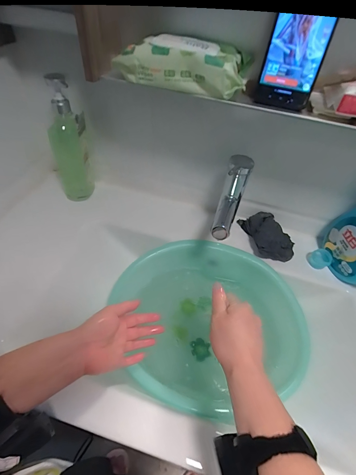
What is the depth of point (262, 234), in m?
0.565
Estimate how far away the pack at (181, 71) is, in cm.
37.8
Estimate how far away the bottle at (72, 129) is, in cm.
59.2
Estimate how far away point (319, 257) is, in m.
0.561
